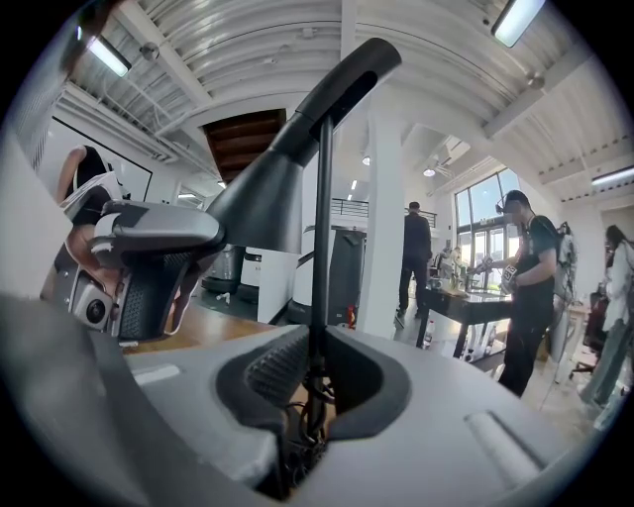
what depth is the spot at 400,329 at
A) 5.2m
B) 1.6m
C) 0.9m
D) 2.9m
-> B)
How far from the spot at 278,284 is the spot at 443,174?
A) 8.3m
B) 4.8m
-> A)
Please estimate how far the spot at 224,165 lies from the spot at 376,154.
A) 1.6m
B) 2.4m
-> B)
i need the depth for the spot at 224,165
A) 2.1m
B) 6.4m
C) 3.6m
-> A)
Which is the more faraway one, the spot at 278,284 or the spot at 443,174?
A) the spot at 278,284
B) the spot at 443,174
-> B)
